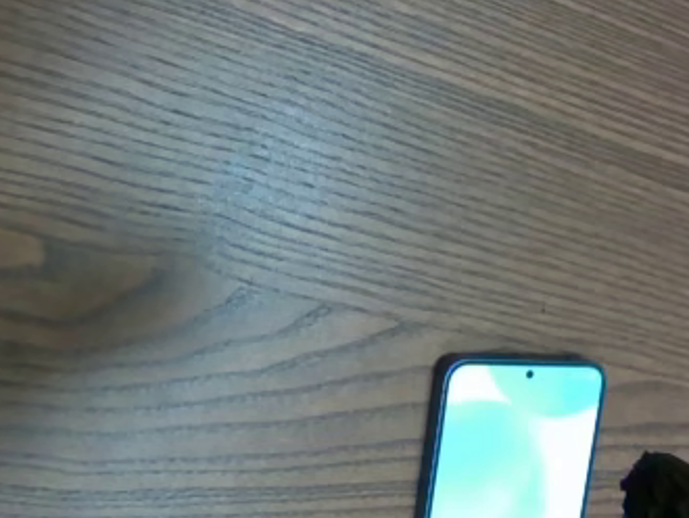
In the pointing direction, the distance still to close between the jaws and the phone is 12.8 centimeters.
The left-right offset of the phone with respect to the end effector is 9.5 centimeters right.
